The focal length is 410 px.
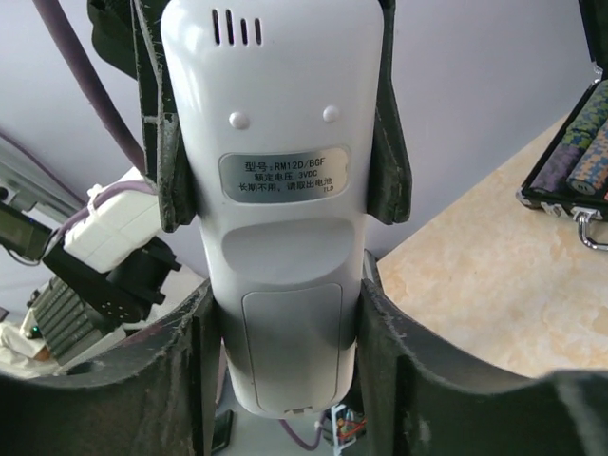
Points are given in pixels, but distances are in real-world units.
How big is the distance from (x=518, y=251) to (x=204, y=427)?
1.785ft

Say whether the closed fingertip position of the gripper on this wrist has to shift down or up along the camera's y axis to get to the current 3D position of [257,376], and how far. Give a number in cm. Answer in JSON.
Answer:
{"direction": "down", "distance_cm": 2.7}

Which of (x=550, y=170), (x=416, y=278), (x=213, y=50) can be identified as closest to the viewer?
(x=213, y=50)

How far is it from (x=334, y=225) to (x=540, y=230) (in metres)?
0.534

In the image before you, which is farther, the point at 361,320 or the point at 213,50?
the point at 361,320

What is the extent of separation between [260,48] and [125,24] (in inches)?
7.32

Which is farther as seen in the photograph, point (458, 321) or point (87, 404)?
point (458, 321)

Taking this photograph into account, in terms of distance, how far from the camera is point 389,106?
0.101m

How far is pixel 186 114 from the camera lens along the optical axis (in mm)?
89

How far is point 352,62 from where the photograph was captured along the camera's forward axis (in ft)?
0.274

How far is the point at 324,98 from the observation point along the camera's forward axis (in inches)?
3.33

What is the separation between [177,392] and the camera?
78mm

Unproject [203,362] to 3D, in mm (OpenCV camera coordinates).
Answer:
(-25, 33, 100)

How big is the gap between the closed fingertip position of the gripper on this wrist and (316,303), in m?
0.034

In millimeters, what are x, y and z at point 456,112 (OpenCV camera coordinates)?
(250, -189, 673)

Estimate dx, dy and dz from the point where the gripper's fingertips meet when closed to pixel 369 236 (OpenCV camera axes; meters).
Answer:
(0.131, -0.006, 0.652)

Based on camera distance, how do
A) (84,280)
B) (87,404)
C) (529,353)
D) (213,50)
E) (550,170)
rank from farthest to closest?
1. (550,170)
2. (529,353)
3. (84,280)
4. (213,50)
5. (87,404)

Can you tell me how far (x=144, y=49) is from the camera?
14.9 centimetres

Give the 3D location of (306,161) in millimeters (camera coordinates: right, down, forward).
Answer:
(1, -15, 91)

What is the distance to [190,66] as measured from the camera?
0.082 metres

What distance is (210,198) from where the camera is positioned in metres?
0.097

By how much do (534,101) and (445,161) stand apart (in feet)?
0.545

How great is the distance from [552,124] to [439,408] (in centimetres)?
76.6

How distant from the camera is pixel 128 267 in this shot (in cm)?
44.5

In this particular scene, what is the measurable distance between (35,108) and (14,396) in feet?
2.535

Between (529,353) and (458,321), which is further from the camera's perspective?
(458,321)

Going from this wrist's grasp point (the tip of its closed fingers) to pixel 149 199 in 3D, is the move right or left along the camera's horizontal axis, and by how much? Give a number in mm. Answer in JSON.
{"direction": "left", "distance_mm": 124}
